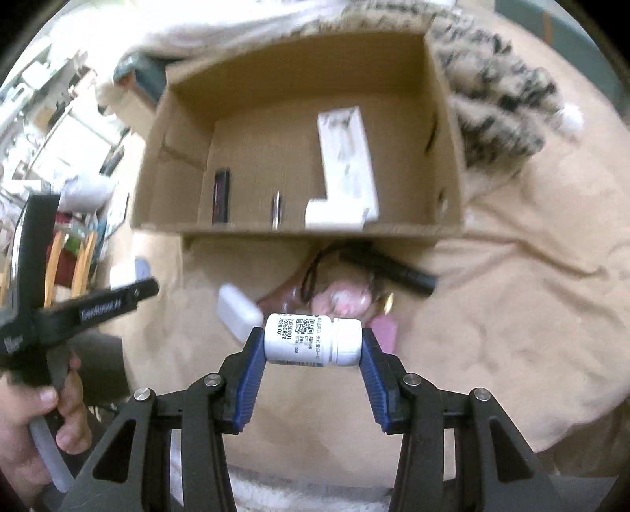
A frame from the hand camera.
### Camera-wise, the cardboard box near (449, 166) or the spot at pixel (160, 329), which is closer?
the cardboard box near (449, 166)

### Which sits in front relative to the camera, the spot at pixel (371, 212) or the white pill bottle near (312, 341)?
the white pill bottle near (312, 341)

### Find the distance between the spot at pixel (245, 448) and the camera.
roughly 192 mm

### What is the distance between the camera and the spot at pixel (498, 256)?
roughly 178 mm

